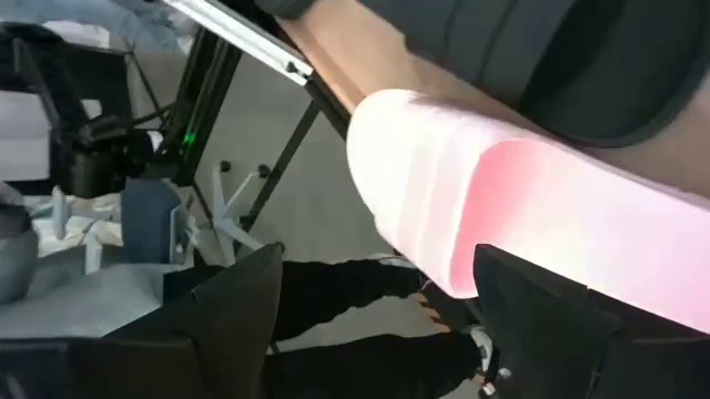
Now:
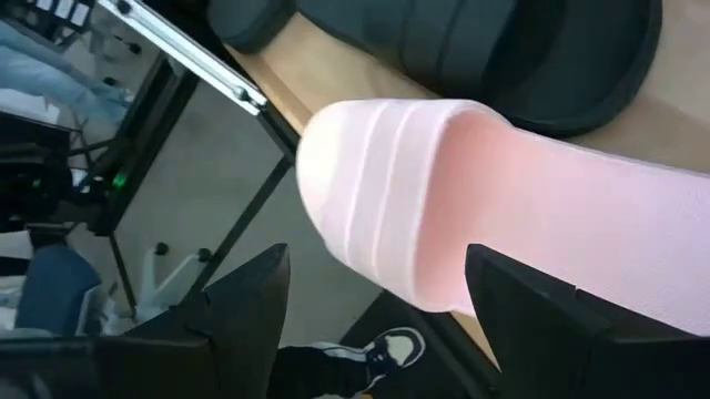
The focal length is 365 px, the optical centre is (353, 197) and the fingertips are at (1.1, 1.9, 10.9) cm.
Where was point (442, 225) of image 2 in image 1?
[475, 229]
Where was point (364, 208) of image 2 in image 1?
[409, 210]
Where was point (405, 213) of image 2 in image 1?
[444, 221]
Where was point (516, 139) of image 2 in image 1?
[550, 157]
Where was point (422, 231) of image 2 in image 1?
[459, 234]
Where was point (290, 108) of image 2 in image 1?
[336, 81]
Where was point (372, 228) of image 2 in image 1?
[415, 229]
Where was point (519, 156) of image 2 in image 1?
[551, 171]
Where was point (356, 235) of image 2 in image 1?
[403, 230]
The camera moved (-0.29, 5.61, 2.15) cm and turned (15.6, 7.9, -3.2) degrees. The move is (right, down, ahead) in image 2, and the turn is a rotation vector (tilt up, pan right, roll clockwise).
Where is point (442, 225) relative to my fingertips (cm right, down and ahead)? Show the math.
In image 1: (475, 229)
Lens distortion: small
Corrected for the turn = (475, 229) rotated by (-15.6, -7.9, 3.2) degrees = (422, 337)
Parallax in y = 337 - 225 = 112 px
Pixels from centre = 337 - 197 = 140 px
Depth = (focal length * move down - pixels from centre * move ahead) / parallax = (365 * 5.61 - 140 * 2.15) / 112 = (2047.65 - 301) / 112 = 1746.65 / 112 = 15.6 cm
Right of the camera = (x - centre x) * depth / focal length = (442 - 353) * 15.6 / 365 = 3.8 cm
Down from the camera = (y - centre y) * depth / focal length = (225 - 197) * 15.6 / 365 = 1.2 cm
Offset = (right, down, depth) - fingertips = (3.8, 1.2, 15.6) - (1.1, 1.9, 10.9) = (2.7, -0.7, 4.7) cm
Between the fingers? no
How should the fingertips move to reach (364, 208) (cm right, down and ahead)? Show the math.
In image 1: (409, 210)
Lens distortion: small
Corrected for the turn = (409, 210) rotated by (-15.6, -7.9, 3.2) degrees = (356, 314)
Parallax in y = 314 - 208 = 106 px
Pixels from centre = 314 - 197 = 117 px
Depth = (focal length * move down - pixels from centre * move ahead) / parallax = (365 * 5.61 - 117 * 2.15) / 106 = (2047.65 - 251.55) / 106 = 1796.1 / 106 = 16.9 cm
Right of the camera = (x - centre x) * depth / focal length = (364 - 353) * 16.9 / 365 = 0.5 cm
Down from the camera = (y - centre y) * depth / focal length = (208 - 197) * 16.9 / 365 = 0.5 cm
Offset = (right, down, depth) - fingertips = (0.5, 0.5, 16.9) - (1.1, 1.9, 10.9) = (-0.6, -1.4, 6.0) cm
Between the fingers? no
